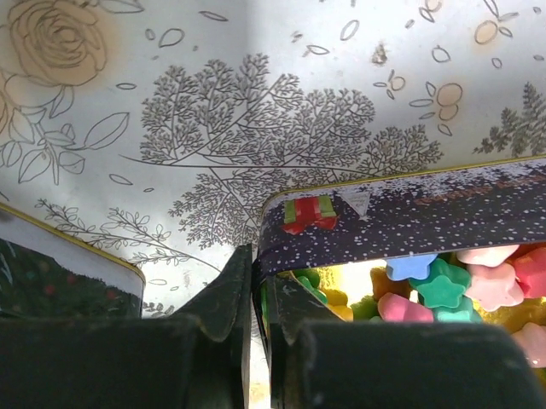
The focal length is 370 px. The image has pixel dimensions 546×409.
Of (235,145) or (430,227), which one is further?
(235,145)

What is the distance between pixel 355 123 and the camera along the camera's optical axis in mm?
147

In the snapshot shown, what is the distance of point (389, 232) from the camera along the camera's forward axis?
0.12 m

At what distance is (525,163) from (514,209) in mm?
32

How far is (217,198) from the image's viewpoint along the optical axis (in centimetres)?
15.6

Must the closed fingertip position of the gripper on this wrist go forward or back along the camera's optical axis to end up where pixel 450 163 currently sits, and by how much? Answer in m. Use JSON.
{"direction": "forward", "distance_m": 0.021}

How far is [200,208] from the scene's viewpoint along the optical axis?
0.514 feet

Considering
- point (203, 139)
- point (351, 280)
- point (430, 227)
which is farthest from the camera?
point (351, 280)

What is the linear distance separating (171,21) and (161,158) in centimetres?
4.9

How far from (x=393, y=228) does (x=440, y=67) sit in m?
0.07

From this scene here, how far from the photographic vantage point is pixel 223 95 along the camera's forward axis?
0.13 metres

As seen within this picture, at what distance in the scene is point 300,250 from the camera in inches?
4.64

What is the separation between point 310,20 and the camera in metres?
0.12

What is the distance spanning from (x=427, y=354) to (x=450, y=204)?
105 mm

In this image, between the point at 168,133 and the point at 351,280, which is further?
the point at 351,280

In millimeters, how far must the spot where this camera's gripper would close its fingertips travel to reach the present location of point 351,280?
50

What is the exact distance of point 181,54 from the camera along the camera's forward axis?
11.9 centimetres

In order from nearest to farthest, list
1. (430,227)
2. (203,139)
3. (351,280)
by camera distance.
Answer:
(430,227) < (203,139) < (351,280)

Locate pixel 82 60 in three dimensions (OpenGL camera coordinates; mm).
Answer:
(-60, 46, -115)

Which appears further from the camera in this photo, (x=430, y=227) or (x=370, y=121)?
(x=370, y=121)

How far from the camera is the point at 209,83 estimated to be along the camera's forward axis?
12.7 centimetres

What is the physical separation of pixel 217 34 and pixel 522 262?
151 millimetres

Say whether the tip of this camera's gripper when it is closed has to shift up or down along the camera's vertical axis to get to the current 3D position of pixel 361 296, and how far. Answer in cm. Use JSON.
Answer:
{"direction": "down", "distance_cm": 2.4}

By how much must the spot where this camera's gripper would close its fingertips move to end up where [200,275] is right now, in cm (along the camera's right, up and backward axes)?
(-3.1, -1.5, -3.2)

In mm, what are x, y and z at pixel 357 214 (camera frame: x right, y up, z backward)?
(29, -3, -129)

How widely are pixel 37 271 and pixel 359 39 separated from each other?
14.2 cm

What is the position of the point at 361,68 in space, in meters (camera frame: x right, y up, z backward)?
(0.032, 0.050, -0.135)
